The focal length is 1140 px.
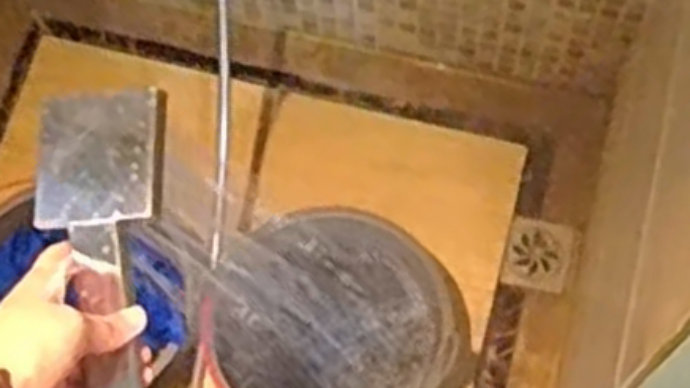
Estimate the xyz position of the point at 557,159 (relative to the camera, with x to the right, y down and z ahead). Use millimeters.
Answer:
(294, -48, 1563)

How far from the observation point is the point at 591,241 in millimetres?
1500

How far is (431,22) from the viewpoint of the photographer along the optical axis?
1.515 m

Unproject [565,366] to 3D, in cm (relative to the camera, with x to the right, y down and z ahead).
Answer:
(28.2, 22.0, 143.8)

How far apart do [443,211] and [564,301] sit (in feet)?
0.652

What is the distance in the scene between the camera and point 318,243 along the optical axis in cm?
135.5

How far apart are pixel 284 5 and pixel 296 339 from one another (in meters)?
0.510

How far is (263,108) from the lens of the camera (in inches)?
61.84

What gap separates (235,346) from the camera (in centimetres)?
128.6

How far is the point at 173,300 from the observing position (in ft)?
4.293

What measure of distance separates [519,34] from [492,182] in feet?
0.652

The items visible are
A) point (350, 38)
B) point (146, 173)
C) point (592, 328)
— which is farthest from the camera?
point (350, 38)

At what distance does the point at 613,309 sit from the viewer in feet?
4.632

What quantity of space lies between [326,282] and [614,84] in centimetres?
48.1

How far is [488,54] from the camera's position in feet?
5.101

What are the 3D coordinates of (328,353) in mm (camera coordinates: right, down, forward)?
(-19, 184, 1304)

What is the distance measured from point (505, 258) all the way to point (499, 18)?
320mm

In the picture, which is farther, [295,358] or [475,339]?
[475,339]

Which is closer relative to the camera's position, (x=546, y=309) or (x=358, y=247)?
(x=358, y=247)

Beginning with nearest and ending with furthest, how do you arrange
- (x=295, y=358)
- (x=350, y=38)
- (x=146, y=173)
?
(x=146, y=173), (x=295, y=358), (x=350, y=38)

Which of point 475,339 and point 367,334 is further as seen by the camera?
point 475,339

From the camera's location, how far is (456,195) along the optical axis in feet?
4.982

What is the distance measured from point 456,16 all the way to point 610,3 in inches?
8.27
